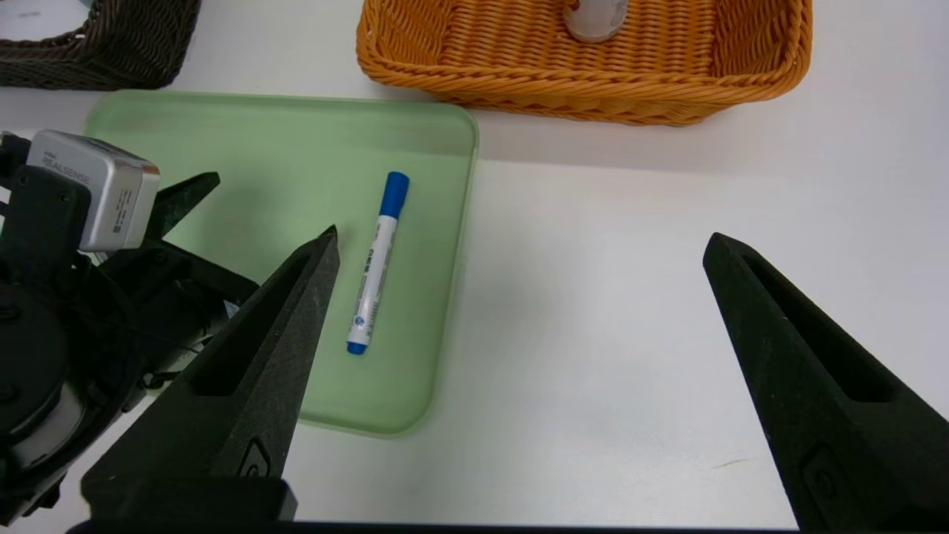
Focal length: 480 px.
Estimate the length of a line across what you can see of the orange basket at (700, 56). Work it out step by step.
Physical size ≈ 29.0 cm
Opposite edges: (359, 62), (809, 62)
Size in pixels = 809 − 359 = 450 px
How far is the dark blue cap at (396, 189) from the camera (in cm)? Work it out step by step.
Physical size ≈ 3.7 cm
Opposite edges: (390, 216), (400, 173)
Size in pixels = √((400 − 390)² + (216 − 173)²) = 44 px
Depth = focal length × physical size / size in pixels = 480 × 3.7 / 44 = 40.4 cm
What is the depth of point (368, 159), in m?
0.413
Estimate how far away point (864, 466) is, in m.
0.065
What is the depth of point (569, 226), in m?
0.374
